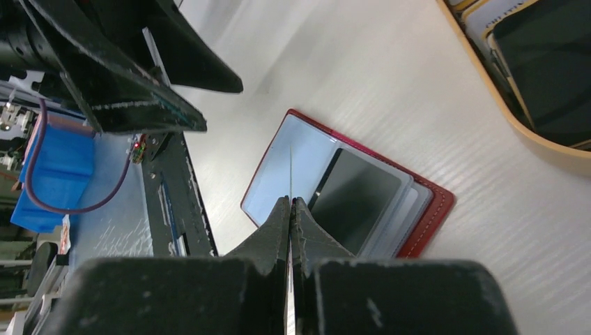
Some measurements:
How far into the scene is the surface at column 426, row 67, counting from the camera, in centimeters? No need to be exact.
approximately 19 centimeters
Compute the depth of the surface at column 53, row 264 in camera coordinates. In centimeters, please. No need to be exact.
approximately 69 centimeters
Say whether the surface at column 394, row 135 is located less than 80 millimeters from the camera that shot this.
no
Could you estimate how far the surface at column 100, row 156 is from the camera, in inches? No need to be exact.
approximately 28 inches
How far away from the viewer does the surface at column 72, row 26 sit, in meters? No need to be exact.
approximately 0.18 meters
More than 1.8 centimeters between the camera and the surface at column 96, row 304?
yes
